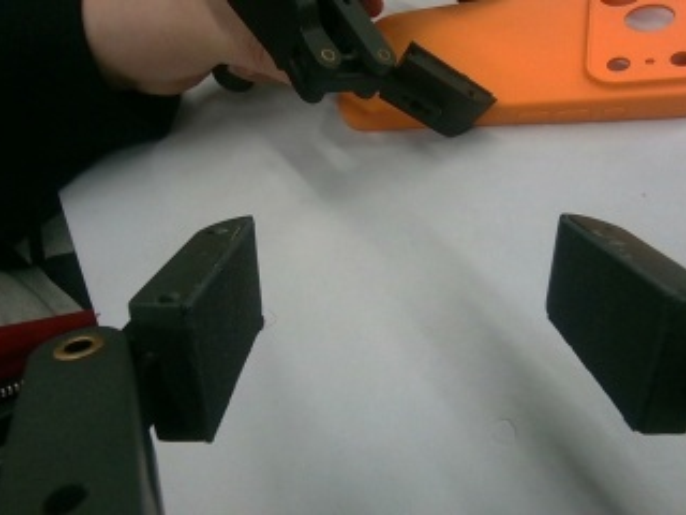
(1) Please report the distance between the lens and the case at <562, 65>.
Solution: Around 18 cm.
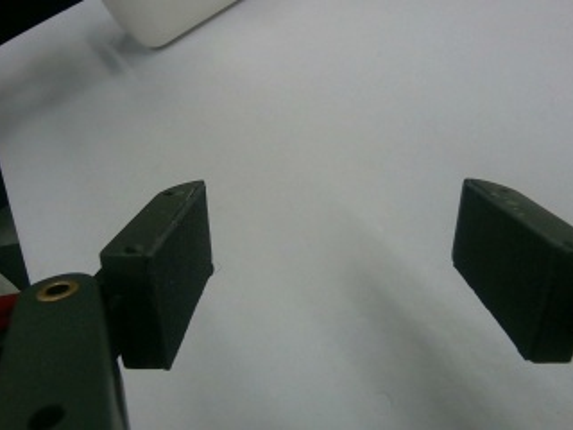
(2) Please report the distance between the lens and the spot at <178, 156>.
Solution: Around 25 cm.
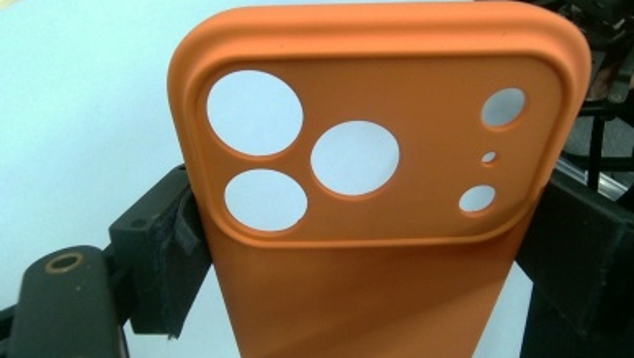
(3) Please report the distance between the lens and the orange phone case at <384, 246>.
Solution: Around 8 cm.
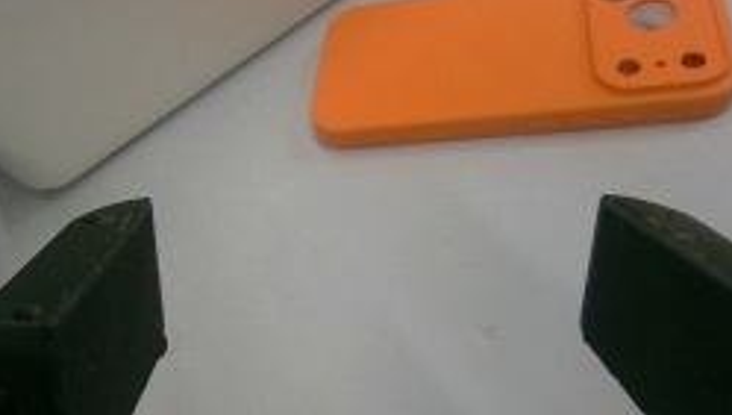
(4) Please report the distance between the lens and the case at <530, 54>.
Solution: Around 25 cm.
